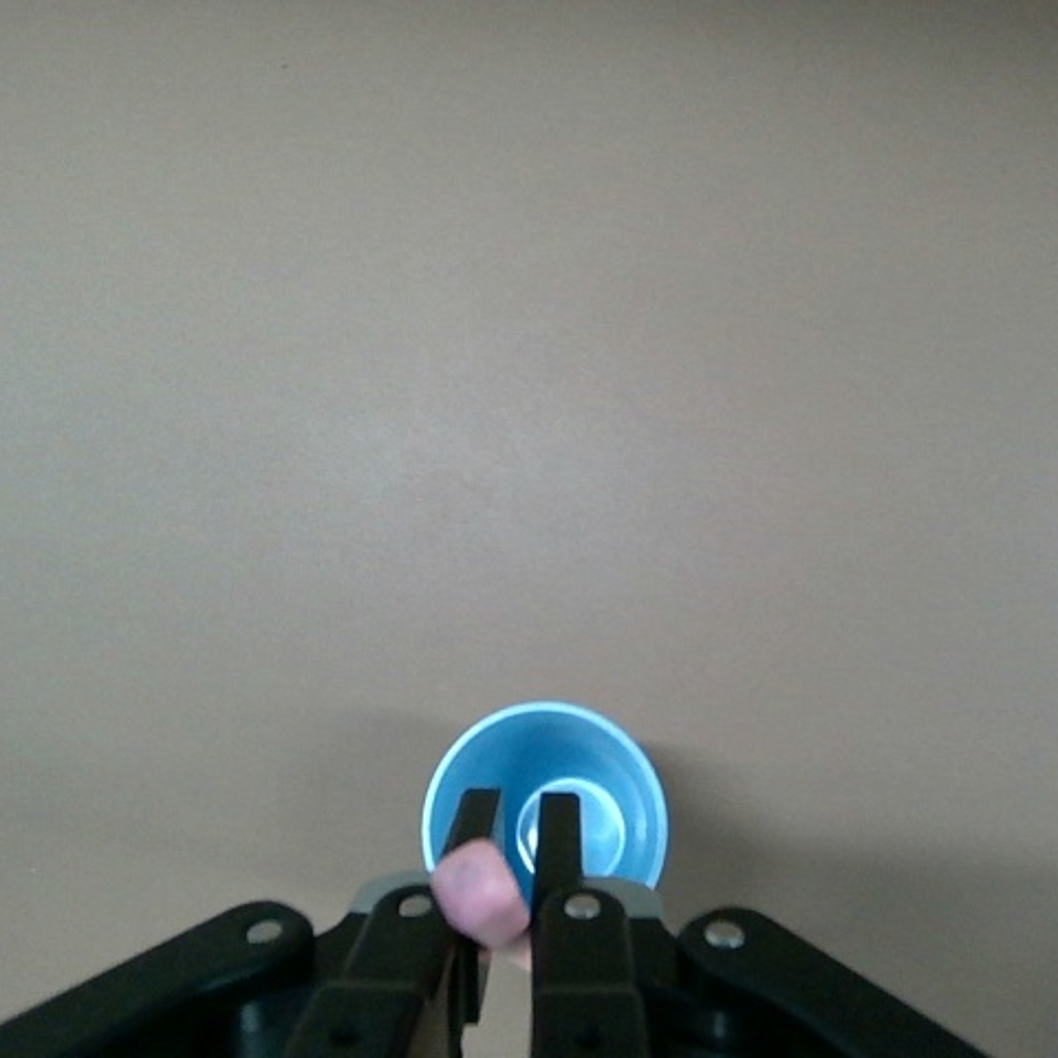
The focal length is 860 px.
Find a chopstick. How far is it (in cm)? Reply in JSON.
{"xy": [477, 893], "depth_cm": 12.3}
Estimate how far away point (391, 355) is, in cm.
40.6
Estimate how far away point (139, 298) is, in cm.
41.8
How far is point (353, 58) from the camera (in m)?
0.423
